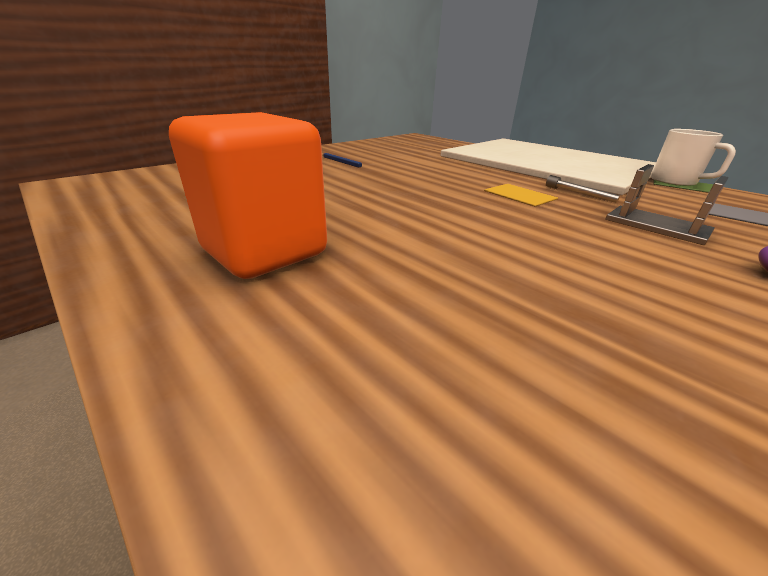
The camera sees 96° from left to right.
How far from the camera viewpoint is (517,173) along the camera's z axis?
0.807m

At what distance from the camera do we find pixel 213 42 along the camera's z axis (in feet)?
4.781

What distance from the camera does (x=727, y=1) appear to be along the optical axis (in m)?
2.841

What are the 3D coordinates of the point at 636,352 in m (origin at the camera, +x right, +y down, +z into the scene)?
(0.213, 0.054, 0.291)

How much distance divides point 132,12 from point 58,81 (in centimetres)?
36.1

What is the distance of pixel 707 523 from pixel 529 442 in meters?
0.089

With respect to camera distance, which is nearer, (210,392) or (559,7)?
(210,392)

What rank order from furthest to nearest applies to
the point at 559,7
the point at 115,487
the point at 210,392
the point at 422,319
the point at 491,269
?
the point at 559,7, the point at 491,269, the point at 422,319, the point at 210,392, the point at 115,487

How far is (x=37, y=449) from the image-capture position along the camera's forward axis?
3.238 feet

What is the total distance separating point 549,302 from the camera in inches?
13.84

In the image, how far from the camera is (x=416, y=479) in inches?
7.68

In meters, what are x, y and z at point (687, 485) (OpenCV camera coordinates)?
(0.173, 0.112, 0.197)

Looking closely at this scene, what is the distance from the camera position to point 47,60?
116.0 cm

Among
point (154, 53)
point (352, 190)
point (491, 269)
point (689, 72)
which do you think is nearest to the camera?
point (491, 269)

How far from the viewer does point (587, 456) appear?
0.689 ft

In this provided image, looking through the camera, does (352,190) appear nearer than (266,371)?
No

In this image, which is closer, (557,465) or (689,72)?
(557,465)

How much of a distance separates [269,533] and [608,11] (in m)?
4.839

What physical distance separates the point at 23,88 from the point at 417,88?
7.892ft

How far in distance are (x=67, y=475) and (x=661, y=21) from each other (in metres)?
4.998

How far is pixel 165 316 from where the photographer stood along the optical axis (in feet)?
1.030

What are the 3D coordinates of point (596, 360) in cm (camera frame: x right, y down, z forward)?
(17.3, 5.9, 28.1)

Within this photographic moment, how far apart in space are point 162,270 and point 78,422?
1.066 meters
